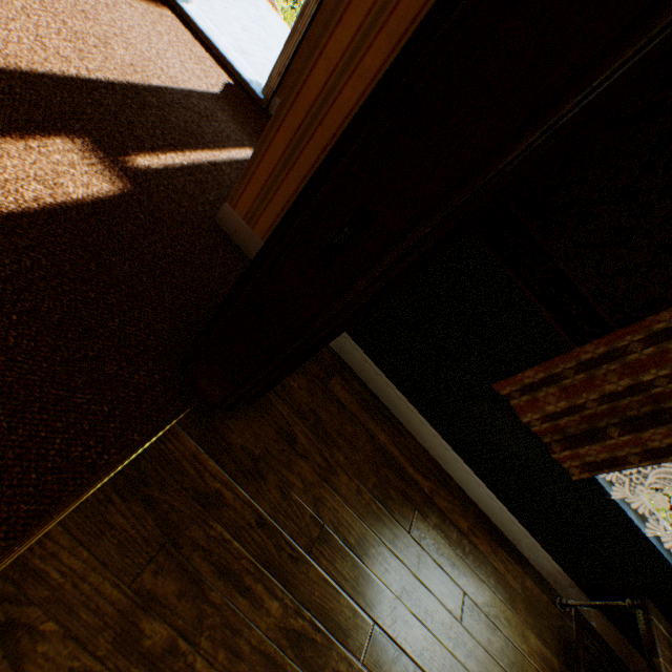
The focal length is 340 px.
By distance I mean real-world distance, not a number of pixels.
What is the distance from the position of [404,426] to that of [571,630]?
1833 mm

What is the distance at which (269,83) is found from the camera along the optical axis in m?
3.25

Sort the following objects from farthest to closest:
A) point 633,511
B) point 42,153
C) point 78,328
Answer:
point 633,511 → point 42,153 → point 78,328

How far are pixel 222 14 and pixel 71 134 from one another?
332 cm

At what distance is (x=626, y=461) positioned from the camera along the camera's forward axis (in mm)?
1635

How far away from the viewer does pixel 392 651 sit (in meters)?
1.50

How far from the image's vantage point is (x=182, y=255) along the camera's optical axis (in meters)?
1.86

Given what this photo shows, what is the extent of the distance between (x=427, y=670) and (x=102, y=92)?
11.9 feet

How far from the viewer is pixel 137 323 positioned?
59.9 inches

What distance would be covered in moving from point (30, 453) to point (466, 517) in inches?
92.0

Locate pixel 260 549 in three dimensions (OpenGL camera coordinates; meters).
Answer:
(-0.31, -0.88, -1.38)

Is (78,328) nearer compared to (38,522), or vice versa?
(38,522)

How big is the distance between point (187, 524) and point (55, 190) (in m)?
1.63

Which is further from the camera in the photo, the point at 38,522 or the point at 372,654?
the point at 372,654

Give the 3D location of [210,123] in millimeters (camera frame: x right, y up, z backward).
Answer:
(-990, 1678, -2652)

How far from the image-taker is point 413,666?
1.53 meters

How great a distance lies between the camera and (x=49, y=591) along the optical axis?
3.22ft

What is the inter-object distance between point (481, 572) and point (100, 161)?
3.26 metres

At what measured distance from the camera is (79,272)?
148 centimetres

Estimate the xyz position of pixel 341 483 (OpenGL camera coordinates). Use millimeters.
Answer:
(30, -778, -1771)

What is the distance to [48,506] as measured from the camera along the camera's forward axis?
3.50 feet

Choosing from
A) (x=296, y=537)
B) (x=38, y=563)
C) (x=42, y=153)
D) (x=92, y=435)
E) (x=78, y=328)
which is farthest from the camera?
(x=42, y=153)

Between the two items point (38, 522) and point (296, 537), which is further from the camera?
point (296, 537)
